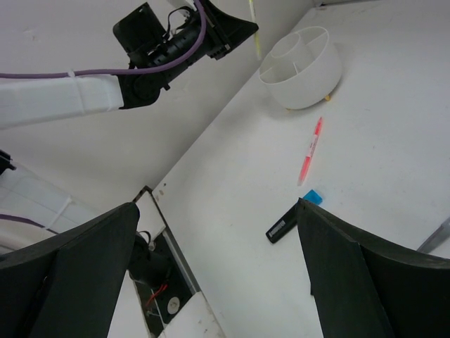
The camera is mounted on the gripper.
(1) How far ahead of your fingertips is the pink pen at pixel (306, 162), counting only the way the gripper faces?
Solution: 242 mm.
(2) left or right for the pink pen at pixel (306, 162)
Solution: Right.
